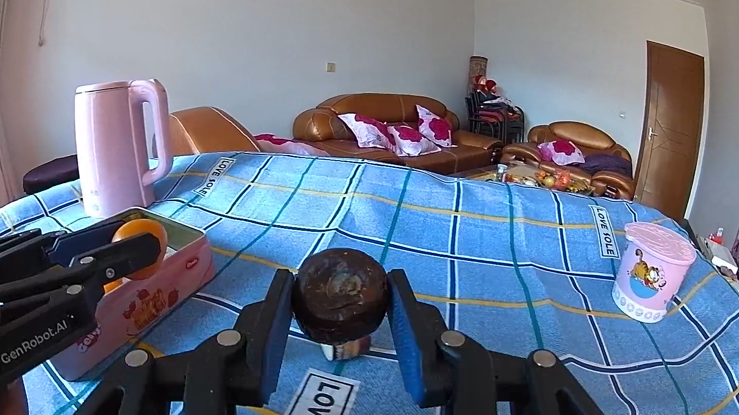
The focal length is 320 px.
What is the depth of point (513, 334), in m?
0.22
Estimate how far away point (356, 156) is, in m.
2.11
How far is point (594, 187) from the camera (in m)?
2.11
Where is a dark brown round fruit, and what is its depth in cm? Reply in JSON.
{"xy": [340, 297], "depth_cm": 10.2}
